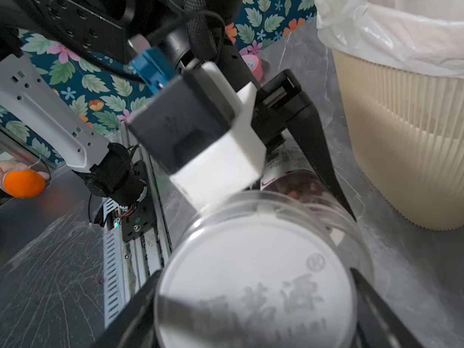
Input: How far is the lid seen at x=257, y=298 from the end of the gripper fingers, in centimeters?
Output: 2.2 centimeters
